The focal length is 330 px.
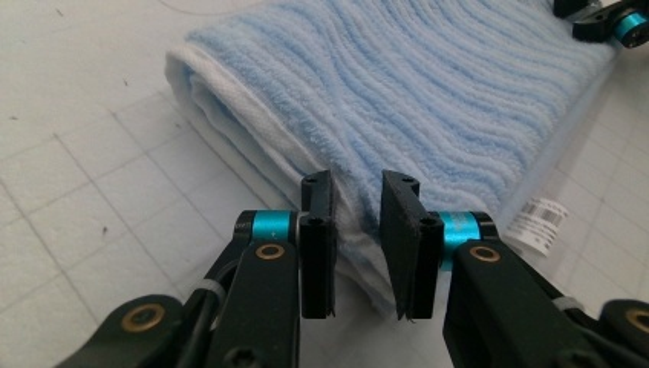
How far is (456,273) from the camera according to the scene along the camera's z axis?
0.069 meters

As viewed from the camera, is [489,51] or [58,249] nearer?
[58,249]

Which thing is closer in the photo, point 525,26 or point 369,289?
point 369,289

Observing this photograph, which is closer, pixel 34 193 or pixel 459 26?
pixel 34 193

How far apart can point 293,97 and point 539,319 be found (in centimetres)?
8.2

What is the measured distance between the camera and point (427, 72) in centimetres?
16.1

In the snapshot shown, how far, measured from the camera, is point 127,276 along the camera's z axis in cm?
9.7

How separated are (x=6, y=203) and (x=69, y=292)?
3.8 cm

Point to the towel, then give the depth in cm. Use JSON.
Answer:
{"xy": [427, 98], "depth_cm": 14.7}

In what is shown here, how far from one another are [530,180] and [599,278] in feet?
0.153

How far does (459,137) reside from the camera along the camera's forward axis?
13.1cm

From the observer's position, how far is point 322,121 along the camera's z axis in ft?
0.334

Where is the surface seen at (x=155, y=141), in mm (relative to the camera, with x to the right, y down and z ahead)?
(-64, -16, 125)

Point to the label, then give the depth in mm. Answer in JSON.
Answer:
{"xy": [539, 224], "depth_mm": 113}

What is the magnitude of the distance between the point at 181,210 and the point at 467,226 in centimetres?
8.9

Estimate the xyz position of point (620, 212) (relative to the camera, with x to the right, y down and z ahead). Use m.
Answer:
(0.138, 0.013, 0.154)

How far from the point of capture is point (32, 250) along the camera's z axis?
0.315 ft

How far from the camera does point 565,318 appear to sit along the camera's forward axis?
0.052 m

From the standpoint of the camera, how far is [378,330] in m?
0.104
